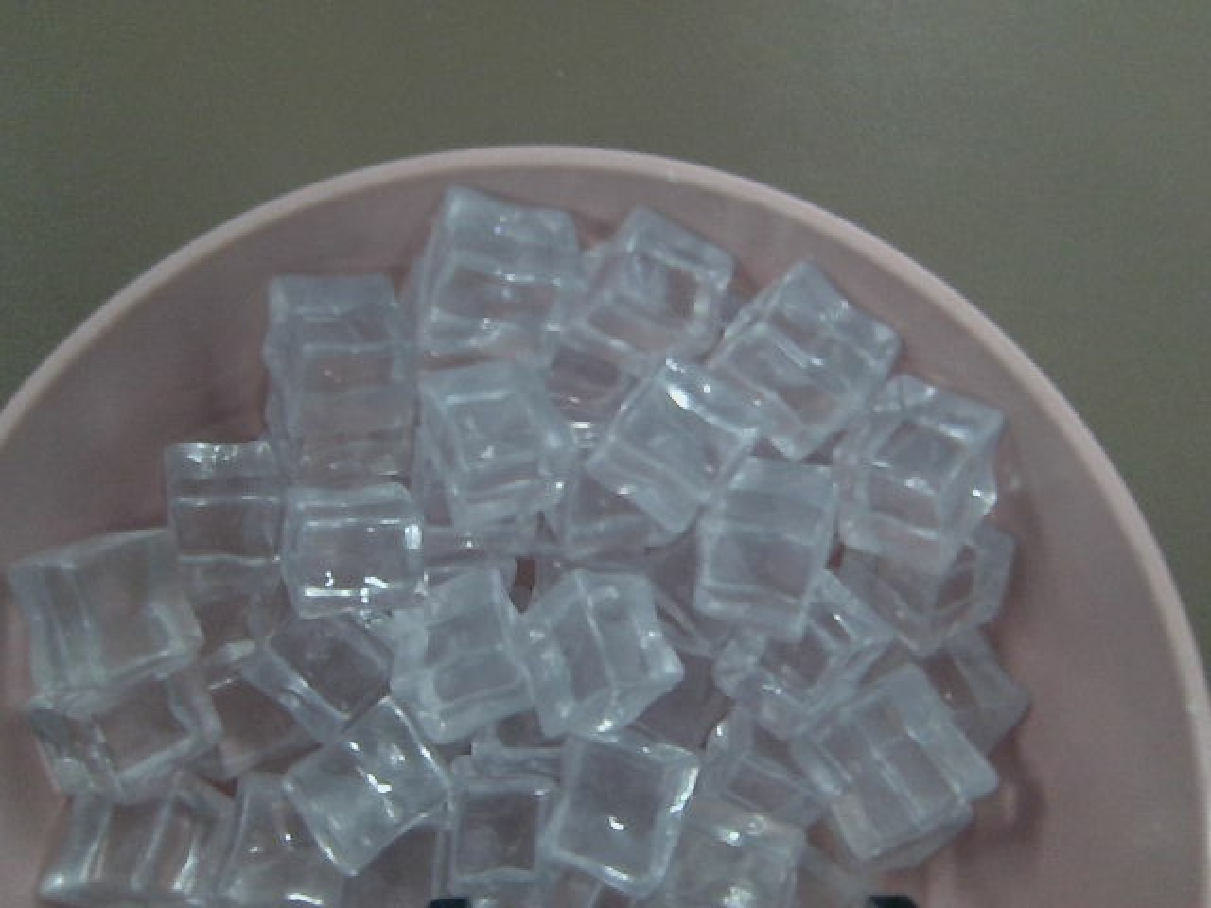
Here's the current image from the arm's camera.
A gripper closing on the ice near <767, 530> needs an opening of about 2.4 cm.
The depth of the ice near <767, 530> is 15.8 cm.
